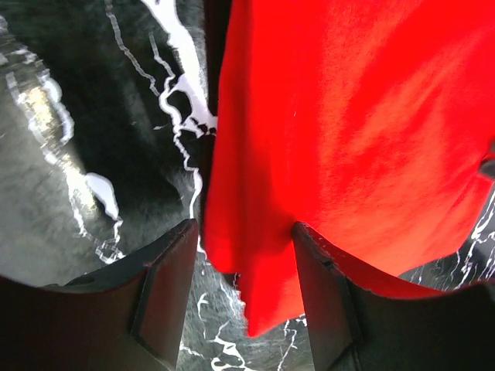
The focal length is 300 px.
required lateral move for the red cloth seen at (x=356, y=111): Right
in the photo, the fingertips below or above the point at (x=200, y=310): Above
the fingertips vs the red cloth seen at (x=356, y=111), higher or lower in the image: Lower
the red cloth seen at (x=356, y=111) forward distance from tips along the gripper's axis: 5 centimeters
